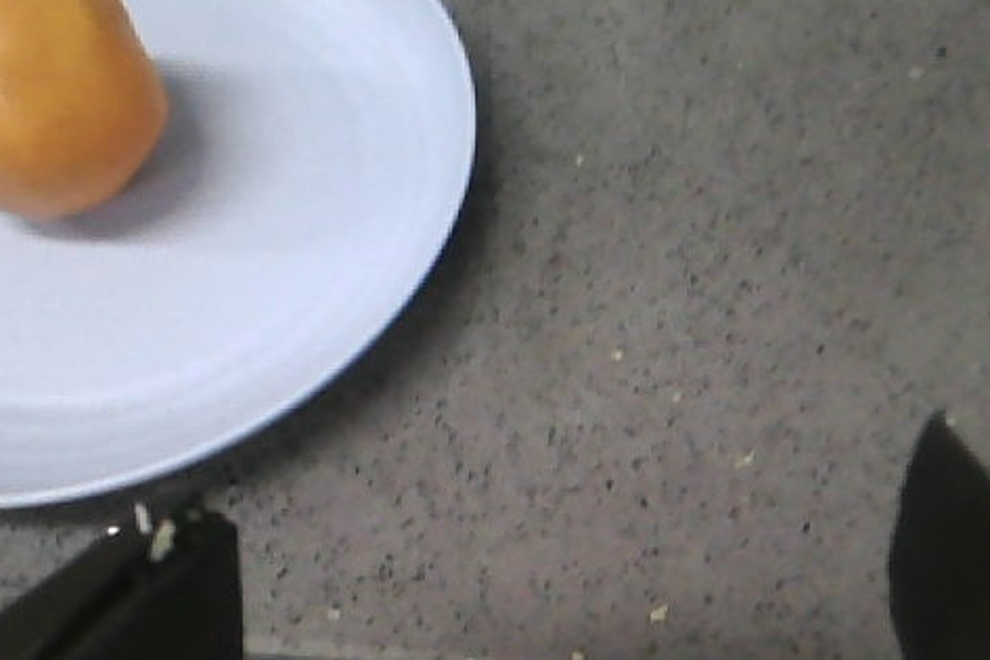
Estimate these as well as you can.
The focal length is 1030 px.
The vertical direction in the image that takes the gripper toward the orange at <38, 95> is up.
Horizontal centring requires the plate at <68, 359> to move toward the right.
To line up with the gripper, the orange at <38, 95> must be moved to the right in this image.
